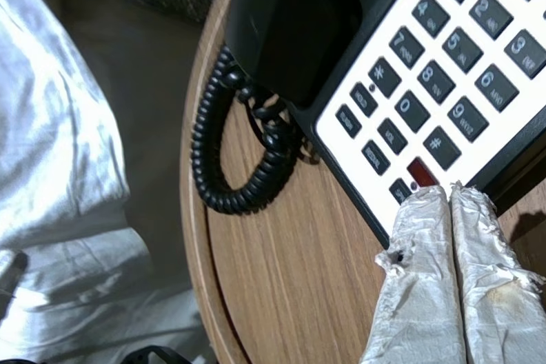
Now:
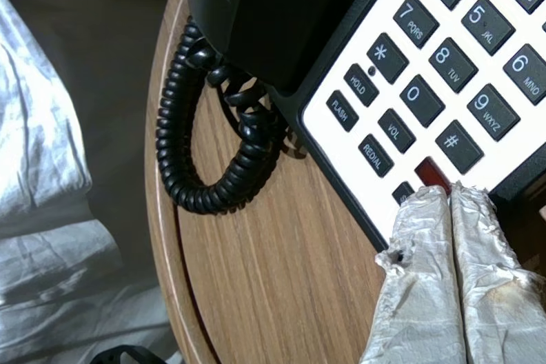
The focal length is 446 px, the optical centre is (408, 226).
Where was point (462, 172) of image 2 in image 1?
[445, 168]
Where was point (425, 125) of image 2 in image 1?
[415, 130]
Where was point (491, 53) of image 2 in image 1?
[465, 71]
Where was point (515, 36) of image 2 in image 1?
[483, 57]
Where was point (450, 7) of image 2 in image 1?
[433, 36]
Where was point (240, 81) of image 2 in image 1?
[264, 98]
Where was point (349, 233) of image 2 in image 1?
[356, 228]
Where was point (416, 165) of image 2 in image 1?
[407, 164]
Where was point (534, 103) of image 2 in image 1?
[499, 110]
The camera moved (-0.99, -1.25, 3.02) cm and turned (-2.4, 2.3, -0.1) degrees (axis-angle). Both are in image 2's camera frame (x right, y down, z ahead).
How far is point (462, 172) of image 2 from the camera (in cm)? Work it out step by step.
Same point in image 1: (445, 168)
Lens distortion: small
Corrected for the turn = (445, 168) rotated by (2.4, -2.3, 0.1) degrees = (427, 149)
Disparity in x = 427 - 462 = -35 px
Pixels from centre = 427 - 408 = 19 px
Depth = (focal length * move right - pixels from centre * move ahead) / disparity = (446 * (-0.99) - 19 * 3.02) / (-35) = (-441.54 - 57.38) / (-35) = -498.92 / (-35) = 14.3 cm
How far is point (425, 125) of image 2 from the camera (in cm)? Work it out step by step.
Same point in image 1: (415, 130)
Lens distortion: small
Corrected for the turn = (415, 130) rotated by (2.4, -2.3, 0.1) degrees = (397, 110)
Disparity in x = 397 - 425 = -28 px
Pixels from centre = 397 - 408 = -11 px
Depth = (focal length * move right - pixels from centre * move ahead) / disparity = (446 * (-0.99) - (-11) * 3.02) / (-28) = (-441.54 - (-33.22)) / (-28) = -408.32 / (-28) = 14.6 cm
